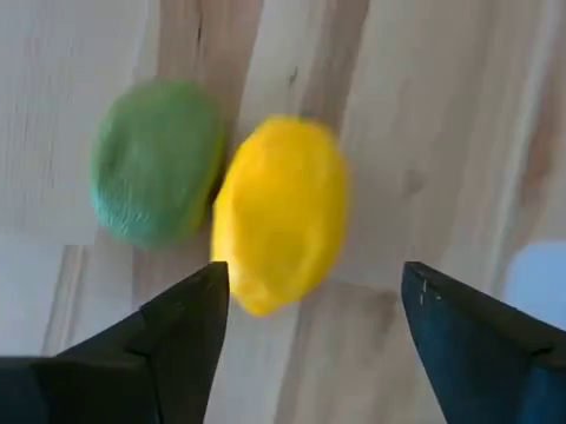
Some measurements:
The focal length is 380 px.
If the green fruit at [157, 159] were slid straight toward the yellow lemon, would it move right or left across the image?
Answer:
right
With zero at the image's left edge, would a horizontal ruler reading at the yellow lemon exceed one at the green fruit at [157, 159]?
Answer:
yes
